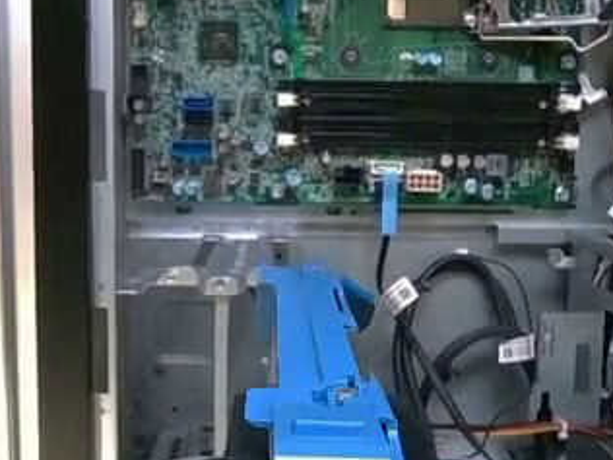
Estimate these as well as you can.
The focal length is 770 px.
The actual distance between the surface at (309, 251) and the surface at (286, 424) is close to 310mm.
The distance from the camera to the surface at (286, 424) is 128mm.
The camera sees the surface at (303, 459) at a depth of 118mm.
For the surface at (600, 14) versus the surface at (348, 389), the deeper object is the surface at (600, 14).
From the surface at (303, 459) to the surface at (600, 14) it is 347mm.
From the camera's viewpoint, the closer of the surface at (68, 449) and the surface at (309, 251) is the surface at (68, 449).
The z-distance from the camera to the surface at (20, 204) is 428mm.
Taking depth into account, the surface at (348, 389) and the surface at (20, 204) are 329mm apart.
